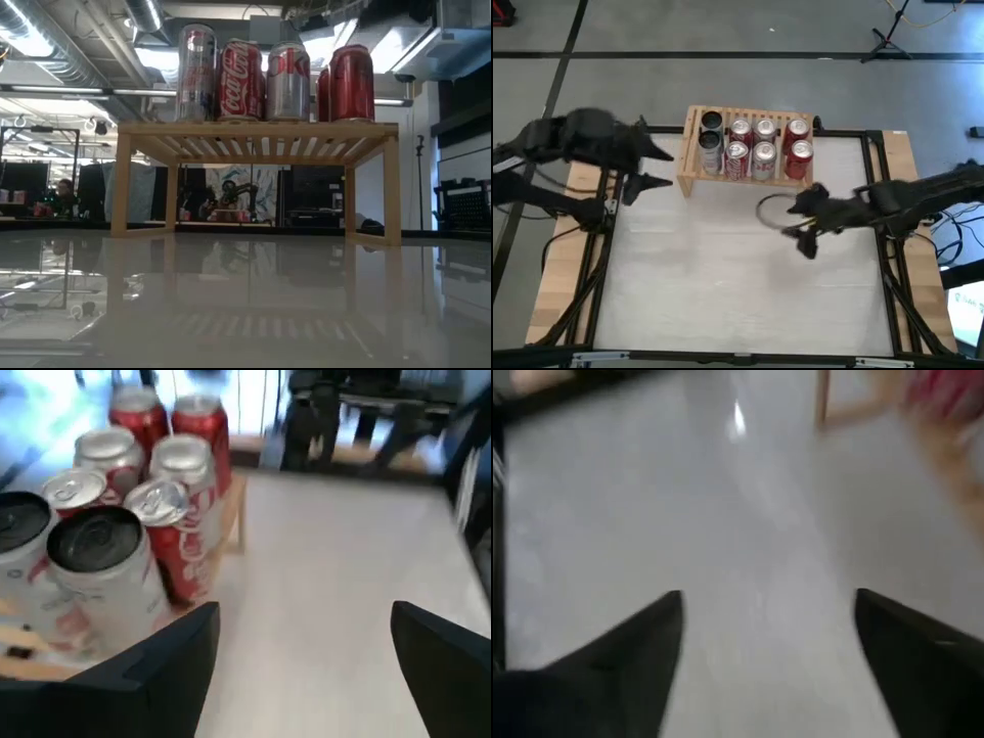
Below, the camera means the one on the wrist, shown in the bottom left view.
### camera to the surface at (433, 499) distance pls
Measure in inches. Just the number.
28.6

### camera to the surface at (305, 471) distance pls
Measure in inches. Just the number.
30.4

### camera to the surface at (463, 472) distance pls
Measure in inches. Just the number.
26.6

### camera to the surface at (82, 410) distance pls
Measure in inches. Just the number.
104.0

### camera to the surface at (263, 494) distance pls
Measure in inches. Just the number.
28.5

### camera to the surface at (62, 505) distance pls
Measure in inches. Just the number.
10.7

